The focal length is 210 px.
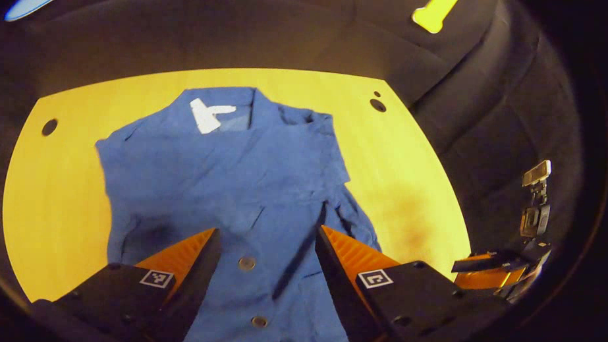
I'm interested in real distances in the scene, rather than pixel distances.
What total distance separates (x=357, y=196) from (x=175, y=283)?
0.332m

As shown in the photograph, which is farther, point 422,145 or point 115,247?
point 422,145

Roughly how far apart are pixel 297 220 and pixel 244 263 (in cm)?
10.4

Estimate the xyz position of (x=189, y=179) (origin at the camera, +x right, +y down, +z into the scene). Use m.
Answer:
(-0.169, 0.017, 0.279)

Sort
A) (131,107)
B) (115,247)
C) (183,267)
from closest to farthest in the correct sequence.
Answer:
(183,267) < (115,247) < (131,107)

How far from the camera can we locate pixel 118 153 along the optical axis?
25.3 cm

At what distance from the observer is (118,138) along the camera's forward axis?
10.21 inches

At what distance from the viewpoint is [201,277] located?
91 millimetres

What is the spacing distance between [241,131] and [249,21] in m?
0.247

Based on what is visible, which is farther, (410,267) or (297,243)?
(297,243)

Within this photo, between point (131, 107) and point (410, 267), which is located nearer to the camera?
point (410, 267)

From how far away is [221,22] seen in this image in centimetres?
26.8

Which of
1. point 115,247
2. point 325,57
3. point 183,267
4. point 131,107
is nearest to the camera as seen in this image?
point 183,267

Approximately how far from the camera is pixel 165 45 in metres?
0.267

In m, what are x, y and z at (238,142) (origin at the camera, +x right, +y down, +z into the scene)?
(-0.110, -0.054, 0.338)

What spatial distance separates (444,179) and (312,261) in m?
0.443

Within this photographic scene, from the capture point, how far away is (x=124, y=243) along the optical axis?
0.200 m

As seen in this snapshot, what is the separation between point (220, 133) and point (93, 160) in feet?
0.820

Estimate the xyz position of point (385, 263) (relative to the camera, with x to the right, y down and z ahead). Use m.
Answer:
(0.046, 0.056, 0.097)

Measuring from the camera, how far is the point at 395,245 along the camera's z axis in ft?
1.135

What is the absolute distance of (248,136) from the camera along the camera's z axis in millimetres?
351

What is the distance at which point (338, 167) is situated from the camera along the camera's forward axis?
37.0cm

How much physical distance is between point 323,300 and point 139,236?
0.286 meters
